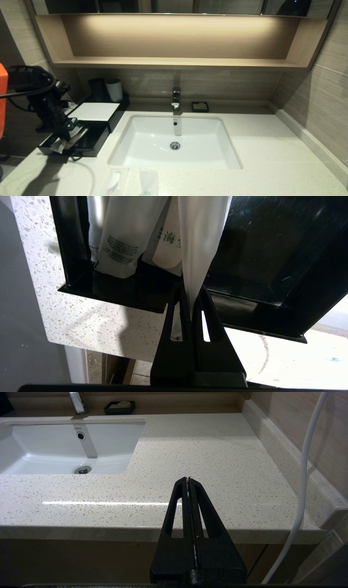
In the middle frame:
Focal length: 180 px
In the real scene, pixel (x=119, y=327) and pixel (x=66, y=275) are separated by 4.5 inches, point to point.
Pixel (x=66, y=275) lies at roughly 5.3 inches from the camera.
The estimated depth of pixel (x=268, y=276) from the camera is 6.5 inches.
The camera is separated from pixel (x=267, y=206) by 5.1 inches.
